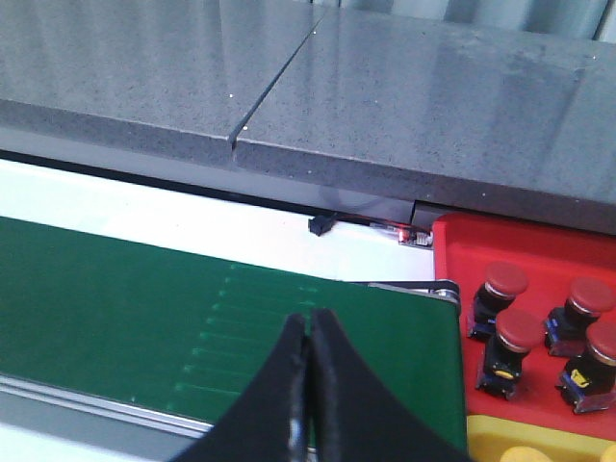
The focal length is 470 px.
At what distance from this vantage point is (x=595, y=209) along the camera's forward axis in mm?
501

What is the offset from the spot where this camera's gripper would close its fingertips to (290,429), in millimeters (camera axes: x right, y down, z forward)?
(-4, -2, -49)

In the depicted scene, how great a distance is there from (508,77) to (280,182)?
0.438 m

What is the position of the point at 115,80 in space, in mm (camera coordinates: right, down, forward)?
(-267, -192, 648)

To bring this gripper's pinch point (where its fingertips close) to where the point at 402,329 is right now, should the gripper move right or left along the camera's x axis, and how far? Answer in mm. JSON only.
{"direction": "right", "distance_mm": 72}

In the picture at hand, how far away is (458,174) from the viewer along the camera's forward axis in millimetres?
519

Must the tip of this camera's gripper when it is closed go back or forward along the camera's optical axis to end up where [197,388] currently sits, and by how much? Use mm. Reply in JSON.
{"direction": "forward", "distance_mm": 211}

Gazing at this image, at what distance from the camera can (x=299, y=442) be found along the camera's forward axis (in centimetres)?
6.7

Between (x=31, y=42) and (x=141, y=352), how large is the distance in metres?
0.620

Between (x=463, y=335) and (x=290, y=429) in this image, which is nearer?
(x=290, y=429)

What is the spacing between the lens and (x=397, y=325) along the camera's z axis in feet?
1.251

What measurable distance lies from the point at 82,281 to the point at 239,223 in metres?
0.216

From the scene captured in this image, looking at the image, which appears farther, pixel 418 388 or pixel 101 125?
pixel 101 125

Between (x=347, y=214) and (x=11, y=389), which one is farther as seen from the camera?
(x=347, y=214)

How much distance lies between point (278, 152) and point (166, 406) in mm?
314

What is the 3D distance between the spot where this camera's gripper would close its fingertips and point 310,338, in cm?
2.0

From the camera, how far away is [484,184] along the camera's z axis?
1.683 ft

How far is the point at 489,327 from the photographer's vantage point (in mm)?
442

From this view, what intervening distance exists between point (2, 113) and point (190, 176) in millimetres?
245

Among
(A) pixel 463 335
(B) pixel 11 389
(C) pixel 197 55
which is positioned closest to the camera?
(B) pixel 11 389

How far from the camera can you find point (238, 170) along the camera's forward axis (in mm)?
582

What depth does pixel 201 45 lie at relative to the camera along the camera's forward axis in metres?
0.782

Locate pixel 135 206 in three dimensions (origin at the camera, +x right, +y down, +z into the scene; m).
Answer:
(-0.221, -0.018, 0.594)

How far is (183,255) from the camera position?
0.428 metres

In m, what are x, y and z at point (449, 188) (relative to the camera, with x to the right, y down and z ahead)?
(0.153, -0.037, 0.526)

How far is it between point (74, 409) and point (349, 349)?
31.9 cm

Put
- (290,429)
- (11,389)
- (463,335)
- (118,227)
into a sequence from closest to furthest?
(290,429) < (11,389) < (463,335) < (118,227)
